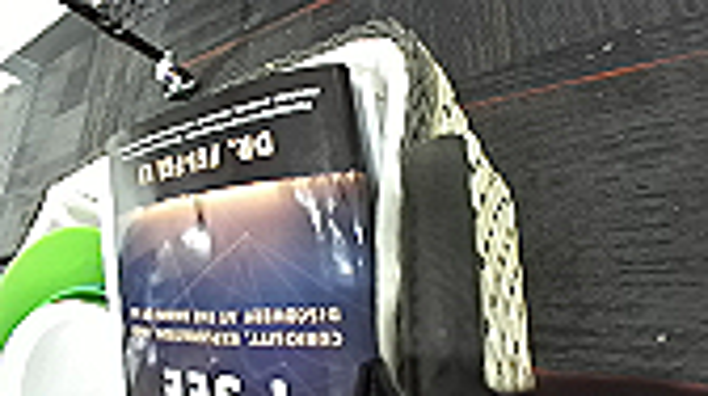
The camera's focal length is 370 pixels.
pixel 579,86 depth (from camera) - 0.436 m
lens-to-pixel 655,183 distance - 0.374 m
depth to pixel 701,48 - 0.383 m
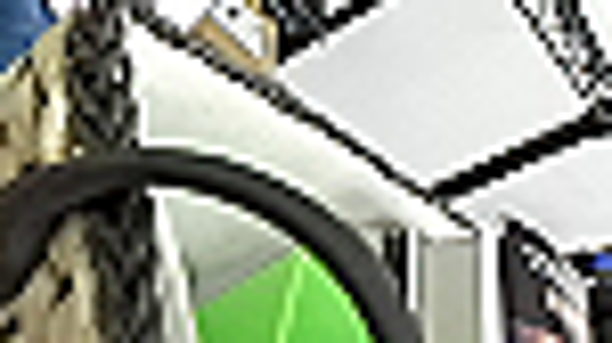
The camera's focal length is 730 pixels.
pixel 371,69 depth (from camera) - 1.262 m
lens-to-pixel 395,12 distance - 1.152 m
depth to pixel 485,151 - 1.497 m
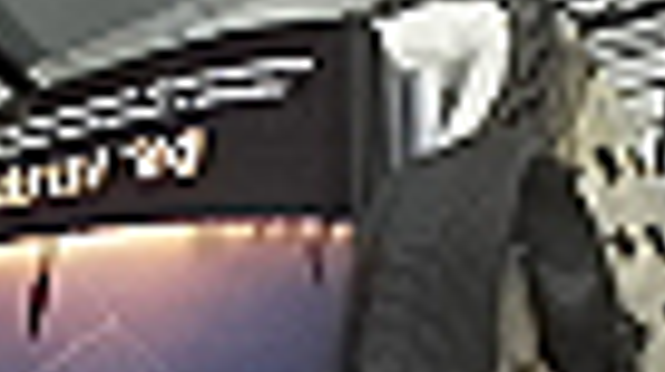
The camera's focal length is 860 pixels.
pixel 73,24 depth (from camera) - 0.739 m
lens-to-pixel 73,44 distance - 0.761 m
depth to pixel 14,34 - 0.776 m
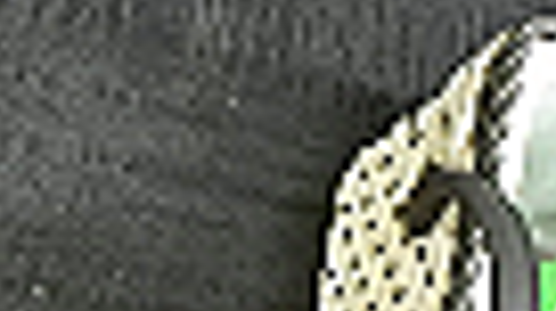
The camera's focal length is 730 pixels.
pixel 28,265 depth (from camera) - 0.367 m
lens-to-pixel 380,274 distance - 0.326 m
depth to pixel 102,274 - 0.377 m
